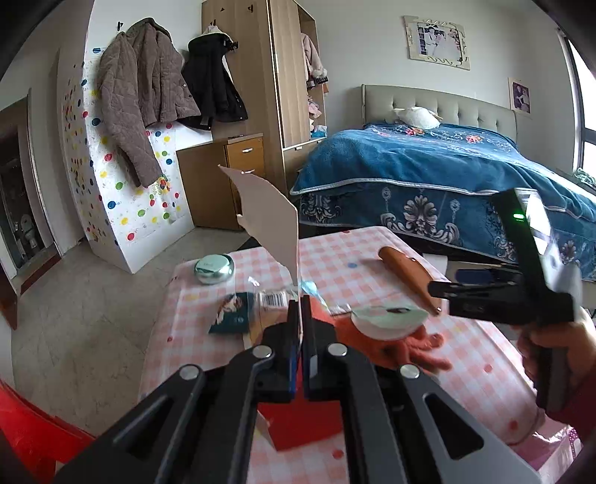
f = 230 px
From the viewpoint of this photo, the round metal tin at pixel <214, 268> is 34.3 cm away.
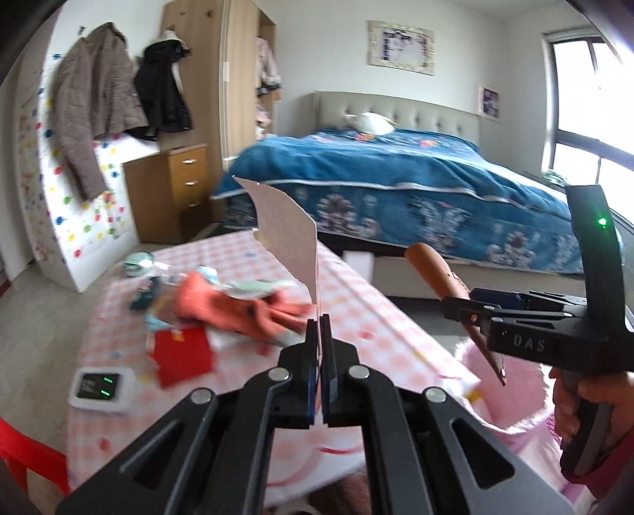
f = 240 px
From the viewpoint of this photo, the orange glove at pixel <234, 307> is 26.7 cm away.
